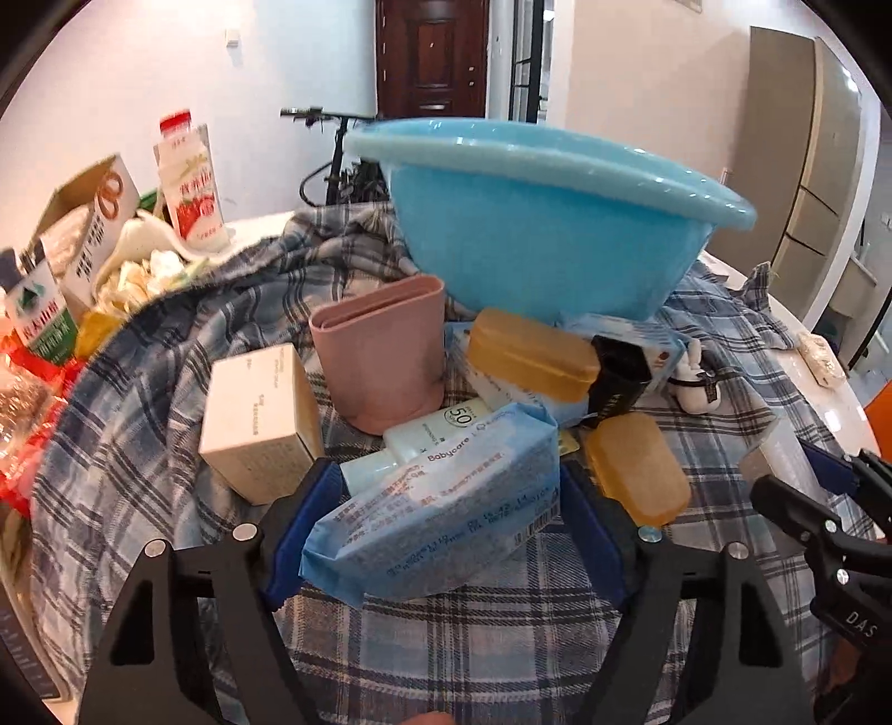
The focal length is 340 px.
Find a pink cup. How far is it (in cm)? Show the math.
Location: (385, 350)
Edges: (325, 379), (444, 340)
Apparent span = √((444 − 325)² + (379 − 340)²) = 125 px
True span ≈ 5.8 cm
Distance from the camera = focal length × true span ÷ apparent span = 340 × 5.8 ÷ 125 = 15.8 cm
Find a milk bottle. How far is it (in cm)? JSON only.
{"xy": [193, 184], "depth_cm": 25.9}
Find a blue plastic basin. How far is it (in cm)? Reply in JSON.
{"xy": [546, 222], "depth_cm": 13.8}
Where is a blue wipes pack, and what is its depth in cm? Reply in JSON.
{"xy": [440, 502], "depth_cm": 8.1}
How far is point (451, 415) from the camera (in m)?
0.156
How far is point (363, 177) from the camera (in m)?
1.470
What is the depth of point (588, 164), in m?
0.097
